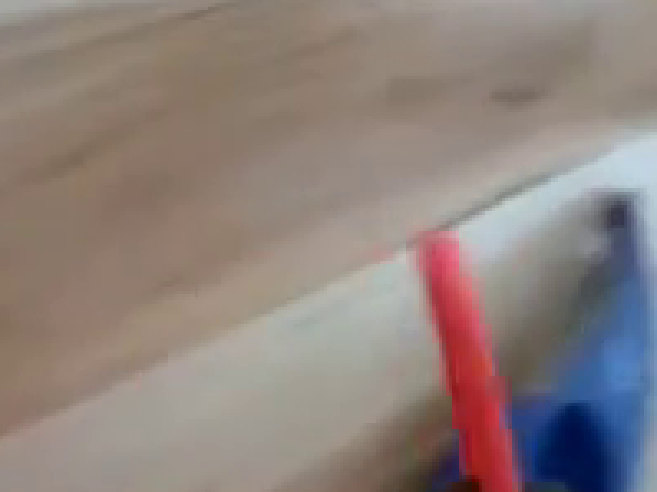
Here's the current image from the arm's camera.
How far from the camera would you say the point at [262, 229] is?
15.9 centimeters

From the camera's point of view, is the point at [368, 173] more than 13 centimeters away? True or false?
True

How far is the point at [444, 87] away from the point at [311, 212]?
4.8 centimeters

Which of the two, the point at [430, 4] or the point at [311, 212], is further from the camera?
The point at [430, 4]

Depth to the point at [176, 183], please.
14.5 centimeters

